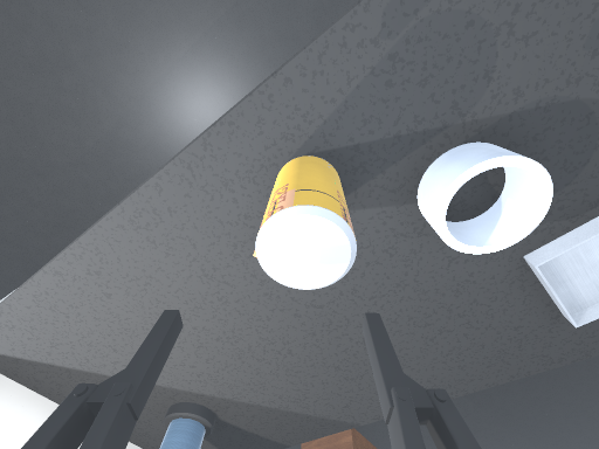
Query: Where is the can relative to my fingertips, in my own frame?
A: right: 0.019 meters, down: 0.037 meters, forward: 0.038 meters B: right: 0.019 meters, up: 0.037 meters, forward: 0.038 meters
Result: B: right: 0.019 meters, up: 0.037 meters, forward: 0.038 meters
Query: What's the lateral misalignment of the roll of tape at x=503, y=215 relative to the jaws?
A: right: 0.213 meters B: left: 0.213 meters
Result: A: right: 0.213 meters
Query: Is the surface at x=268, y=365 left or right of the gripper, and by how much?
A: right: 0.035 meters B: left: 0.035 meters
Result: B: left: 0.035 meters
Query: Estimate the camera's range to the roll of tape.
A: 0.266 meters B: 0.535 meters
Result: A: 0.266 meters
Query: tool tip to the surface at x=307, y=68, in tool frame
A: left: 0.020 meters, down: 0.124 meters, forward: 0.159 meters B: right: 0.020 meters, up: 0.124 meters, forward: 0.159 meters C: right: 0.020 meters, down: 0.124 meters, forward: 0.159 meters D: left: 0.020 meters, up: 0.124 meters, forward: 0.159 meters
Result: B: right: 0.020 meters, up: 0.124 meters, forward: 0.159 meters
Query: To center the surface at x=221, y=372 on the gripper's axis, what sideways and vertical motion is required?
A: right: 0.112 meters, down: 0.303 meters B: left: 0.112 meters, down: 0.303 meters C: left: 0.112 meters, up: 0.303 meters D: right: 0.112 meters, up: 0.303 meters
Result: B: left: 0.112 meters, down: 0.303 meters
Query: you need to point at the surface at x=268, y=365 - up or down in your camera picture?
A: up B: down
Result: B: down
Query: How far in the gripper's pointing direction does the surface at x=221, y=372 lie beyond the fingertips?
A: 0.061 meters B: 0.168 meters C: 0.102 meters D: 0.037 meters
Result: B: 0.168 meters
